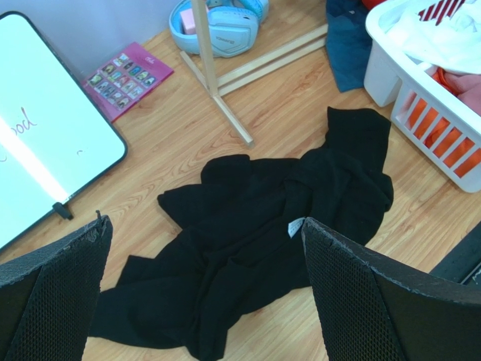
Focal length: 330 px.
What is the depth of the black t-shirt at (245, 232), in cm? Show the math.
True size ≈ 54.5 cm
Endpoints: (109, 340), (387, 121)
Size in the image = √((387 − 109)² + (340 − 121)²) = 354 px
Depth = focal length × true size / size in the image = 330 × 54.5 / 354 = 50.8 cm
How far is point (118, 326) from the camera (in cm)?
45.2
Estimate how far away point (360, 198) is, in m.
0.454
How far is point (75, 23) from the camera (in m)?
0.620
